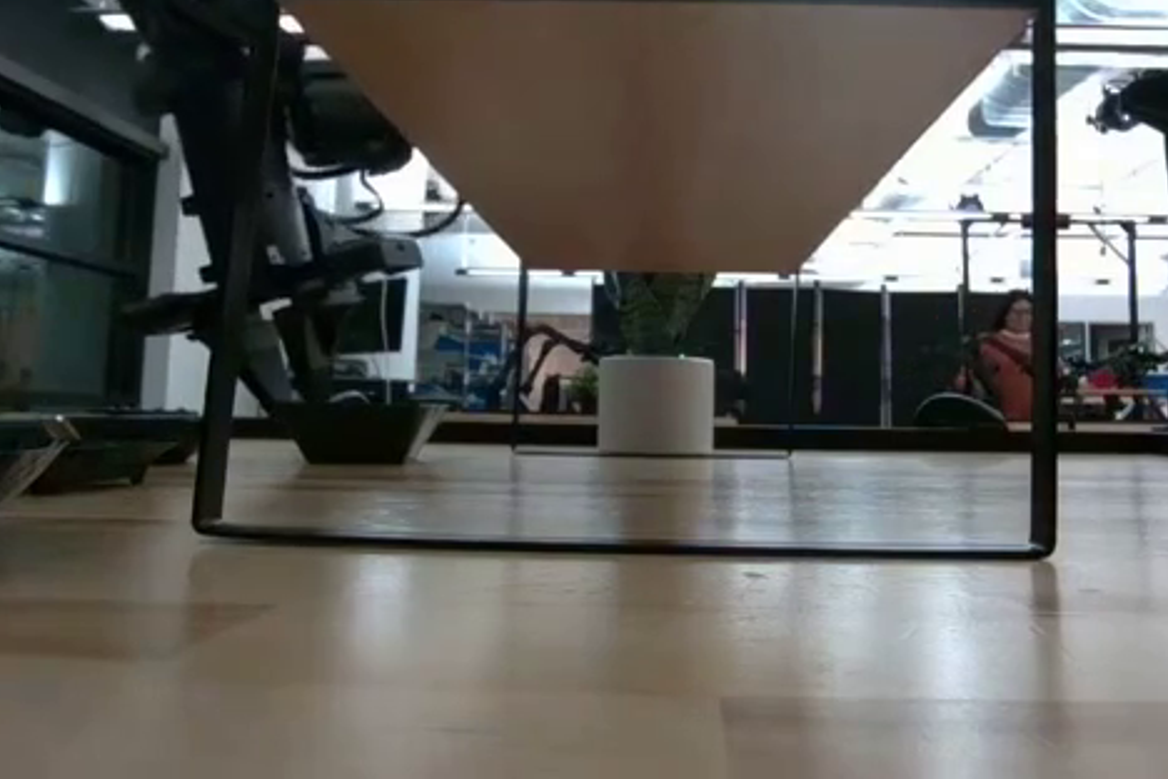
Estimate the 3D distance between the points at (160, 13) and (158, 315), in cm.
17.2
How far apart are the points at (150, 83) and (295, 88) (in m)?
0.08
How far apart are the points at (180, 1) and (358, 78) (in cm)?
10.2
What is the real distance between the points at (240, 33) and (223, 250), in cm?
12.6
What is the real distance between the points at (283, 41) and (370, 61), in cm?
6.4
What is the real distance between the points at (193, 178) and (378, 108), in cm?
11.5
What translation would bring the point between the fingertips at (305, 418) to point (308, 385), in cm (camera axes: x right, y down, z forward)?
0.8, -2.1, -1.6
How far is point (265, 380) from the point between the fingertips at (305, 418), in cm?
3.2
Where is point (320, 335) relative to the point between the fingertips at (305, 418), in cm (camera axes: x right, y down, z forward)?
1.2, -5.1, -0.6
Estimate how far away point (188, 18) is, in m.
0.47
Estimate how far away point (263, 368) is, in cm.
49.6
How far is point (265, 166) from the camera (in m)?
0.48
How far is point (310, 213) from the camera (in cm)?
51.7
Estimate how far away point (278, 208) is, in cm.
48.2
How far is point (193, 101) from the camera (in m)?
0.47
